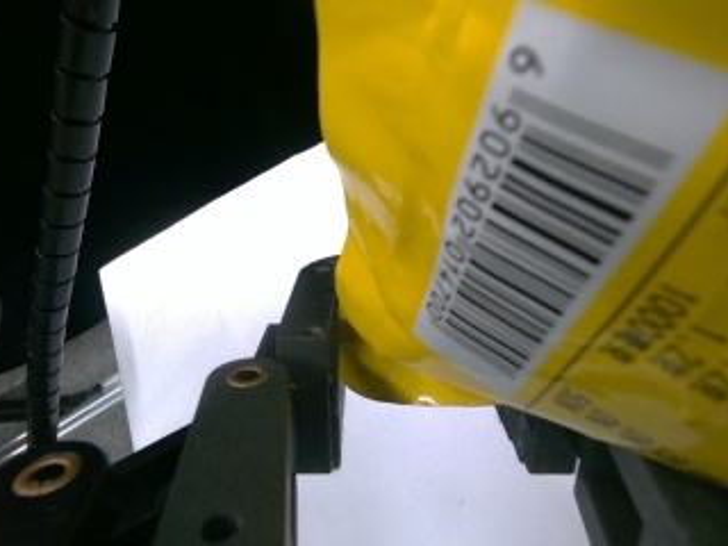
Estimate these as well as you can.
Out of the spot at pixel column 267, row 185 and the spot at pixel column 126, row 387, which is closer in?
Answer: the spot at pixel column 126, row 387
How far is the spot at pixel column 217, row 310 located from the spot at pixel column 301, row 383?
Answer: 25.8 centimeters
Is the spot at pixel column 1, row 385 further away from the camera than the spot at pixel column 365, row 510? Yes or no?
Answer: yes
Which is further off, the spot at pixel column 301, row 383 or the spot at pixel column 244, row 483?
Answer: the spot at pixel column 301, row 383
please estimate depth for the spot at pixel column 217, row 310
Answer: 32.3 centimeters
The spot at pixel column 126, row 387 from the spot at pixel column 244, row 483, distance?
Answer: 28.7 centimeters
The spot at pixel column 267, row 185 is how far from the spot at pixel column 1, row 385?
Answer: 136.2 centimeters
